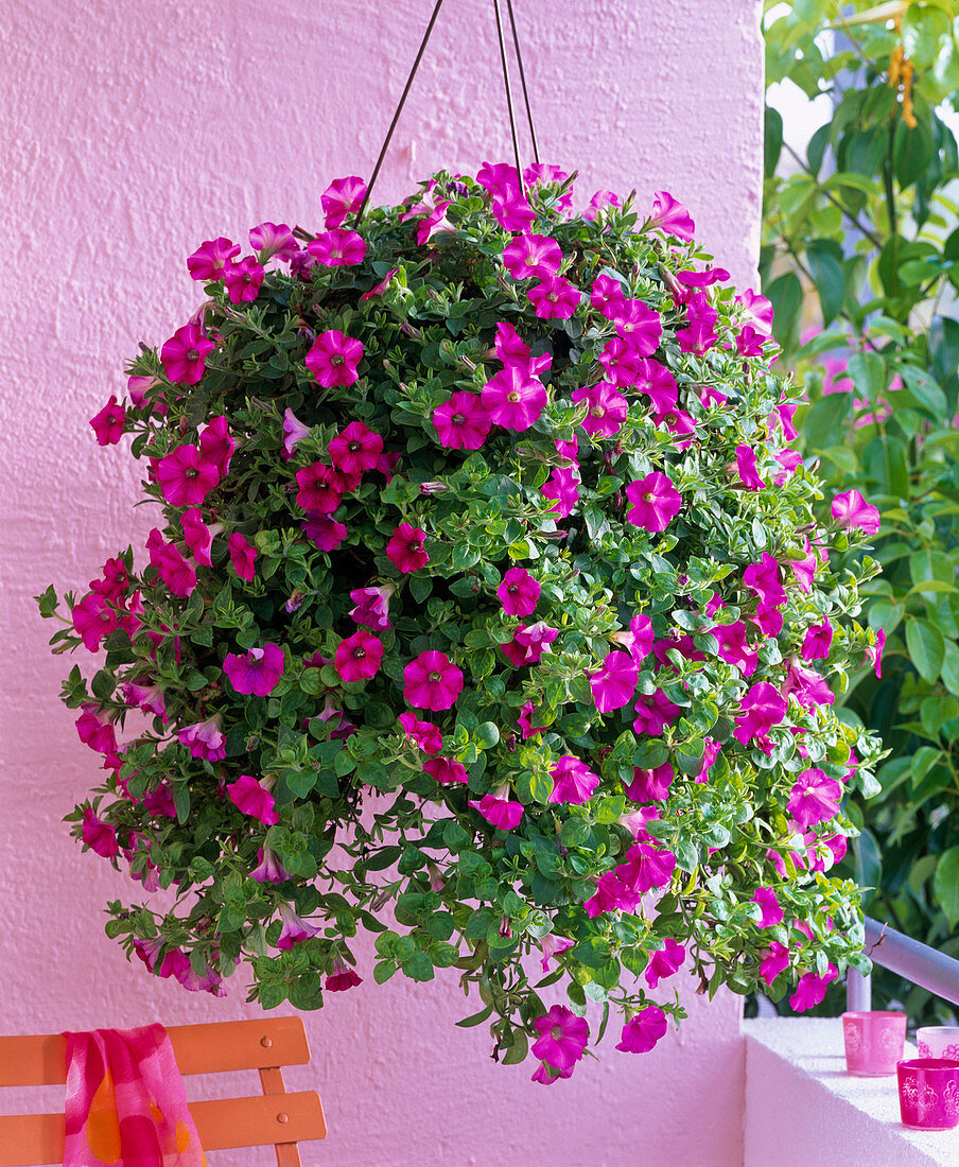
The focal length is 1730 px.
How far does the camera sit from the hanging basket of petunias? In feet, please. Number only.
4.1
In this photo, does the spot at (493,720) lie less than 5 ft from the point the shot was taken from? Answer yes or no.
Yes
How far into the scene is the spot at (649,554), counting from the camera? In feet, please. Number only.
4.2
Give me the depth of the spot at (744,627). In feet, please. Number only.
4.3
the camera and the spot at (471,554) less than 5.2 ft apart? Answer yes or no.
Yes
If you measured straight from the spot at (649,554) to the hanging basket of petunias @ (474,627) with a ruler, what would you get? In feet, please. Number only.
0.5
